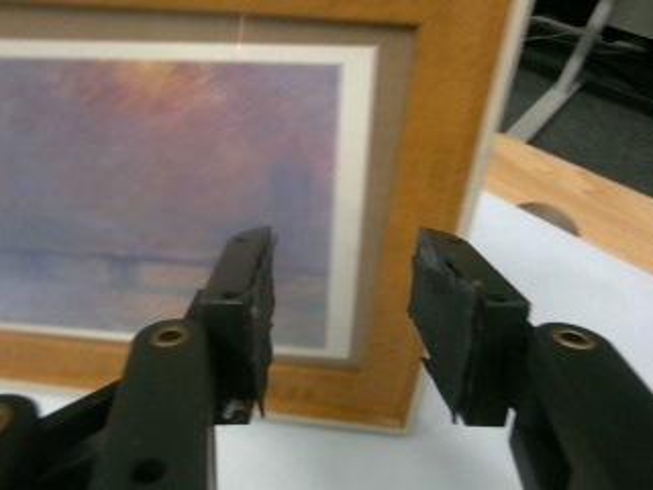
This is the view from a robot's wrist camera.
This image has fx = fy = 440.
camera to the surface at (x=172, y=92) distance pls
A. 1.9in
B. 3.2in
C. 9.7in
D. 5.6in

D.

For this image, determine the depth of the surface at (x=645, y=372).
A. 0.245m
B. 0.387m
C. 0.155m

A.

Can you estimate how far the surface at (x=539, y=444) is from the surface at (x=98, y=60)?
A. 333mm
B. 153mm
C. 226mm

B.

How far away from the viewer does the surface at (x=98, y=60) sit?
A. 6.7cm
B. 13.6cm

B.

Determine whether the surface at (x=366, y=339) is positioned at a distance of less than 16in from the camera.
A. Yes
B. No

A.

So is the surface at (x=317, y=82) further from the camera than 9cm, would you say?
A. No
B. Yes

B.

